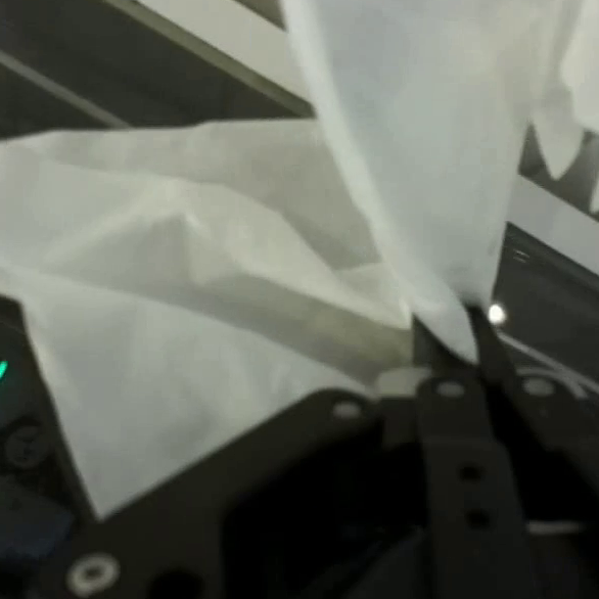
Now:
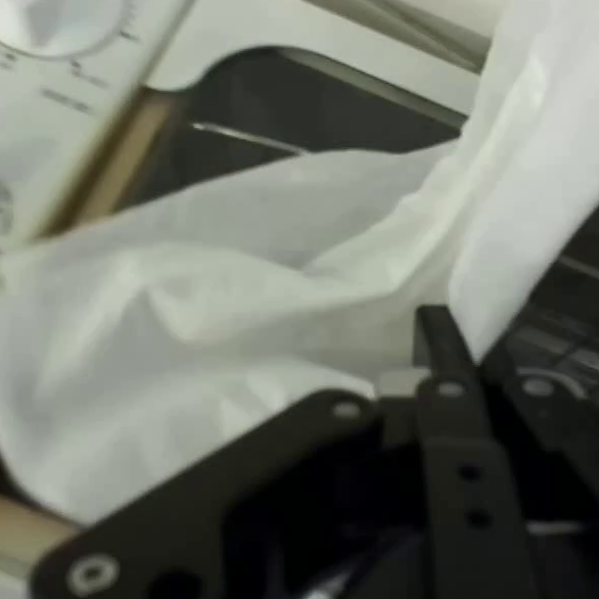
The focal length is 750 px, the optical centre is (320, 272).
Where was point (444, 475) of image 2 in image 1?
on the gripper
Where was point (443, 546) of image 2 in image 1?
on the gripper
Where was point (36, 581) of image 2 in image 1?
on the gripper
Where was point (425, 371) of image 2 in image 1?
on the gripper
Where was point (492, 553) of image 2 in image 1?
on the gripper
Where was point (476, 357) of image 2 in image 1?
on the gripper
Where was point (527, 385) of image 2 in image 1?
on the gripper
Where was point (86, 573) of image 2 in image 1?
on the gripper
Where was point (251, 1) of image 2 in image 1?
out of view
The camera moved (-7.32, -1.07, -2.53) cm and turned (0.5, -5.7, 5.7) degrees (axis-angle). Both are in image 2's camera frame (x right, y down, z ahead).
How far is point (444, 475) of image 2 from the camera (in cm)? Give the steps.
Match in image 1: it moves with the camera, so can't triangulate
Estimated depth ≈ 9.7 cm
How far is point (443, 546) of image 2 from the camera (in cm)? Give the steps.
Match in image 1: it moves with the camera, so can't triangulate
Estimated depth ≈ 8.3 cm
